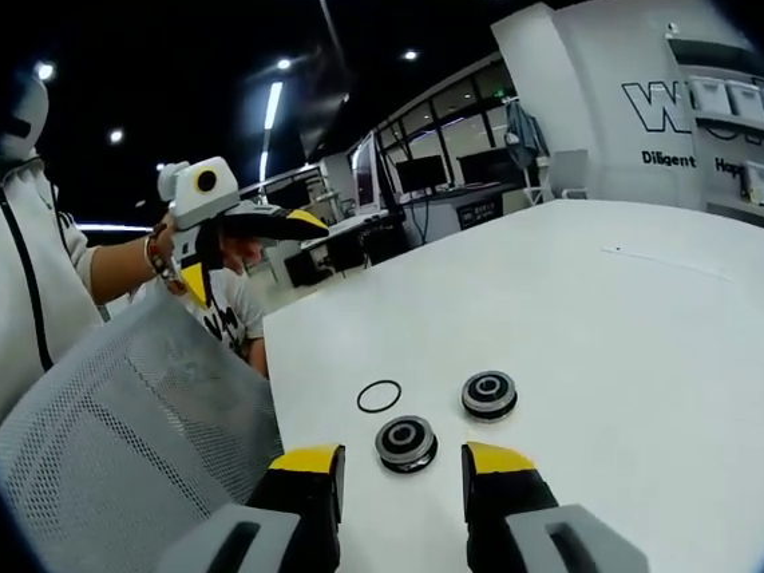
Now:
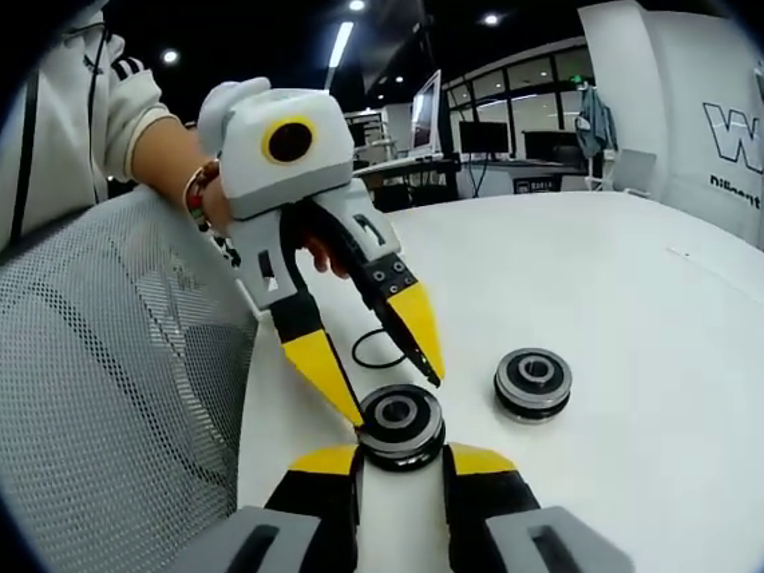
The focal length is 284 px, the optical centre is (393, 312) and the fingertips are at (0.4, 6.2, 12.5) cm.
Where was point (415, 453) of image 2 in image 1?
[419, 457]
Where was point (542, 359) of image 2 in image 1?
[491, 378]
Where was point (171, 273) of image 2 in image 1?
[183, 369]
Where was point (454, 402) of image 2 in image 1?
[436, 420]
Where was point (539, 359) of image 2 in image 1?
[489, 378]
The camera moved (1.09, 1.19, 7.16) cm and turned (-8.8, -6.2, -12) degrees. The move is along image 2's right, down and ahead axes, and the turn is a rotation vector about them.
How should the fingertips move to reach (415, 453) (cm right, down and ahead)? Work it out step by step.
In image 1: (419, 457)
Lens distortion: too large to triangulate
Depth ≈ 11.0 cm
Right of the camera ≈ 1.0 cm
Down from the camera ≈ 6.0 cm
Offset = (right, down, depth) − fingertips = (1.0, 6.0, 11.0) − (0.4, 6.2, 12.5) = (0.6, -0.2, -1.5) cm
Is that point where the fingertips would close? yes
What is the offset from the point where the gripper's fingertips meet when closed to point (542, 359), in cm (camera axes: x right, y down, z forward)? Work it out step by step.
In image 1: (491, 378)
Lens distortion: too large to triangulate
Depth ≈ 13.3 cm
Right of the camera ≈ 7.9 cm
Down from the camera ≈ 2.5 cm
Offset = (right, down, depth) − fingertips = (7.9, 2.5, 13.3) − (0.4, 6.2, 12.5) = (7.5, -3.7, 0.8) cm
Is that point where the fingertips would close? no
